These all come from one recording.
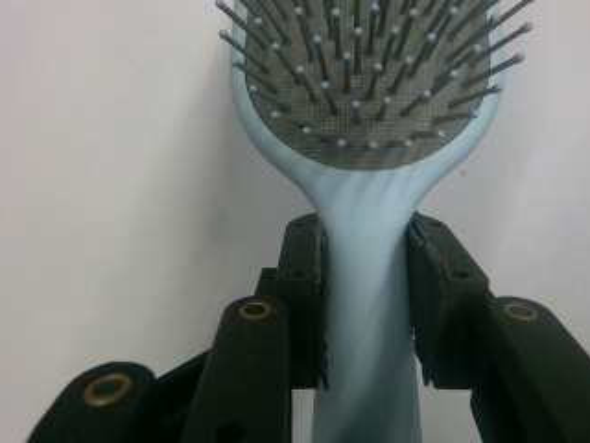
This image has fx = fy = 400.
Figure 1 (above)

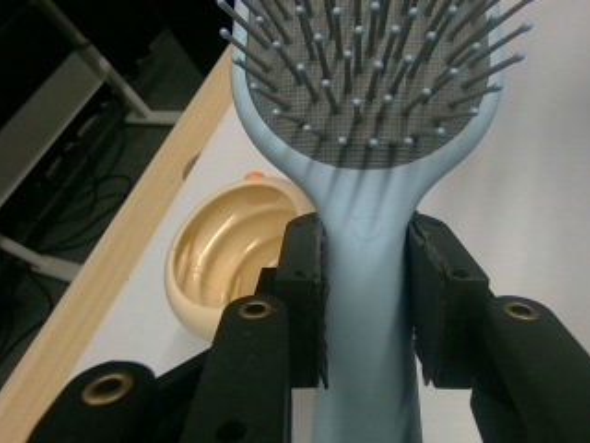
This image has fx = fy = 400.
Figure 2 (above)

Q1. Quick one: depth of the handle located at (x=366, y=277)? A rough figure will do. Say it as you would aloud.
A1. Nine centimetres.

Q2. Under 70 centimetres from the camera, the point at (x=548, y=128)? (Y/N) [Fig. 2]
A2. Y.

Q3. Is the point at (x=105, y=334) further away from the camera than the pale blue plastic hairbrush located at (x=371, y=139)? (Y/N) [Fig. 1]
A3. Y.

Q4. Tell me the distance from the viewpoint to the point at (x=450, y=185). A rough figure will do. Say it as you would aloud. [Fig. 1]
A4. Sixteen centimetres.

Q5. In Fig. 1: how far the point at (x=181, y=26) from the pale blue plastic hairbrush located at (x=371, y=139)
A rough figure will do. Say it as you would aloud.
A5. Fifteen centimetres.

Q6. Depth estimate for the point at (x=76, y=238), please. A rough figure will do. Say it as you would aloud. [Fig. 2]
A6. One hundred sixty-two centimetres.

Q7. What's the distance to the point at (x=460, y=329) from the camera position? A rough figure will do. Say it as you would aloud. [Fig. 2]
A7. Seven centimetres.

